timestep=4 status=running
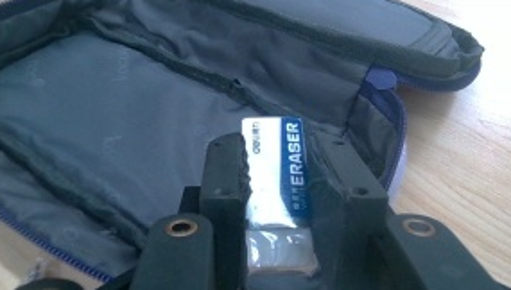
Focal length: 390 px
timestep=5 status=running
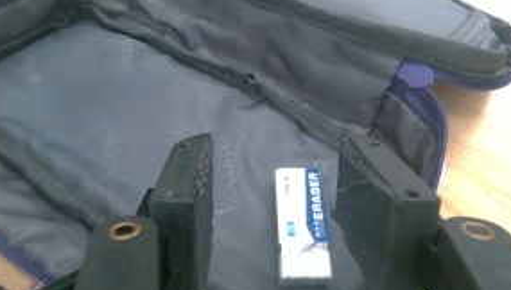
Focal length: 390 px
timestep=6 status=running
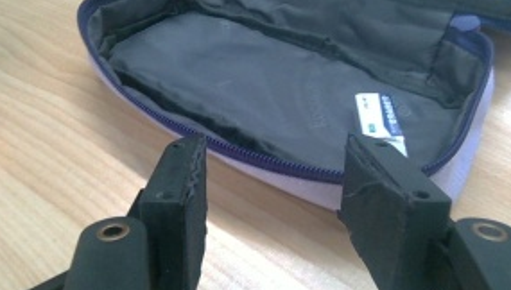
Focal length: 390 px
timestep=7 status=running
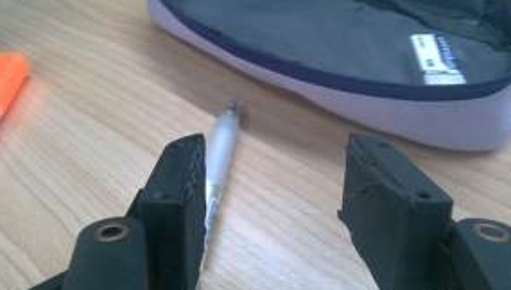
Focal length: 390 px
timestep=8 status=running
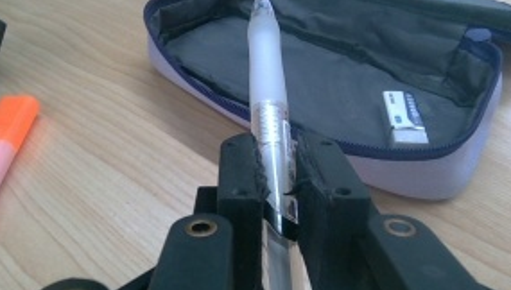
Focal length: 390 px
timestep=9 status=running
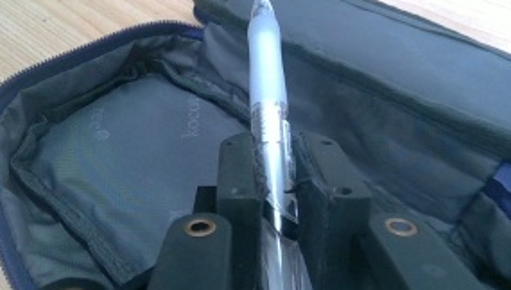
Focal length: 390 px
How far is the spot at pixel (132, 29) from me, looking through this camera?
192 mm.
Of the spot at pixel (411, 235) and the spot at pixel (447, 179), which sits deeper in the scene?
The spot at pixel (447, 179).
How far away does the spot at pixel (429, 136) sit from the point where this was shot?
156 mm.
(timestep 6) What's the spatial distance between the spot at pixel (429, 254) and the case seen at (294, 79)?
163 mm.
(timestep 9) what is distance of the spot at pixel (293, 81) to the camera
190 mm.
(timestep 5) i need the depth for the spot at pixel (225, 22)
196 mm.
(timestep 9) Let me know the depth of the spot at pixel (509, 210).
140 mm.
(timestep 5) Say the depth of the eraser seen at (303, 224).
139 mm.
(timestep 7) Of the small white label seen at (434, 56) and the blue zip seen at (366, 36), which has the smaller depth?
The small white label.
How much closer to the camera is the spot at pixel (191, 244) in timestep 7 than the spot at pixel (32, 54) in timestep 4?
138 mm.
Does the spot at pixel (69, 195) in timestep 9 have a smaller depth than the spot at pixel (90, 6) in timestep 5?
Yes.
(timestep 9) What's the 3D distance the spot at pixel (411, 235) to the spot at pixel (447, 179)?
97 mm.
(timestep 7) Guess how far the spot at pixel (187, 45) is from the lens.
240 mm.
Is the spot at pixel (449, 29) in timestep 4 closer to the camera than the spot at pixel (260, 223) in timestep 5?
No.
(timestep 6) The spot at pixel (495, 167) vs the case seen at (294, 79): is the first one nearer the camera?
Yes.
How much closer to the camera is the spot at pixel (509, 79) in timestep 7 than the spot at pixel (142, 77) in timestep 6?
80 mm.
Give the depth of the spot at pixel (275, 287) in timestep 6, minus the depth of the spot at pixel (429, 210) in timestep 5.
79 mm.
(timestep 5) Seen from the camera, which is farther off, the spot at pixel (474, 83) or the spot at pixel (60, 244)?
The spot at pixel (474, 83).
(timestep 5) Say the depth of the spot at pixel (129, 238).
67 mm.
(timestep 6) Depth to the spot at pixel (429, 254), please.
71 mm.
